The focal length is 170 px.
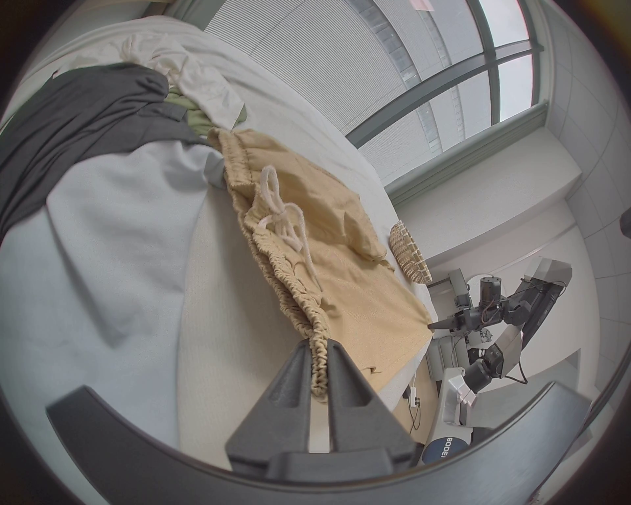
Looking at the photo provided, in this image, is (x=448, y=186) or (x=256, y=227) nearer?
(x=256, y=227)

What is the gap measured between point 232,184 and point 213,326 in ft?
0.43

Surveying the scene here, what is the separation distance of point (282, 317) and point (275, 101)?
0.60 m

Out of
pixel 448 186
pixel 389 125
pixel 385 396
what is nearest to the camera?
pixel 385 396

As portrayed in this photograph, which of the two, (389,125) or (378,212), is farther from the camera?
(389,125)

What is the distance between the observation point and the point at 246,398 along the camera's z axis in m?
0.11

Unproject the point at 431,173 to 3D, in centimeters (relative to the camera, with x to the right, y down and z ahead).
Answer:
(125.9, -85.6, 152.7)

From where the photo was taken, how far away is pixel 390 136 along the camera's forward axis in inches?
48.75

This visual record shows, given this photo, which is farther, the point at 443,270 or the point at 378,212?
the point at 443,270

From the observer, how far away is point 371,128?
3.821ft

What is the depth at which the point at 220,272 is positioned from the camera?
14.7cm

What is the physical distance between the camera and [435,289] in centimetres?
208.9

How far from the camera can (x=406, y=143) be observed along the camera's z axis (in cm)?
129.9

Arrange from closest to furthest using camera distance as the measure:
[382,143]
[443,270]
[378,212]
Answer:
[378,212] < [382,143] < [443,270]

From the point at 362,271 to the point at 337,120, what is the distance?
4.520 feet

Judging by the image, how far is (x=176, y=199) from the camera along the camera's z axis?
12.8 cm

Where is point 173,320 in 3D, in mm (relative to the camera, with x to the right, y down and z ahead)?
(-104, 50, 97)

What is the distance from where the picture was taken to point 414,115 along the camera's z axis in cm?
105.0

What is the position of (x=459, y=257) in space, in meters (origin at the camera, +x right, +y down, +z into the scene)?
(2.009, 0.064, 1.926)

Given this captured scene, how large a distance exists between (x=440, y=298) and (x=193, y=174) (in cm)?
286.6

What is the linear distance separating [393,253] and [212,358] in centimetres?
60.5

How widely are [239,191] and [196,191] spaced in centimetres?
4.8

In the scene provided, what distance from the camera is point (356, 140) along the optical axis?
4.122 ft
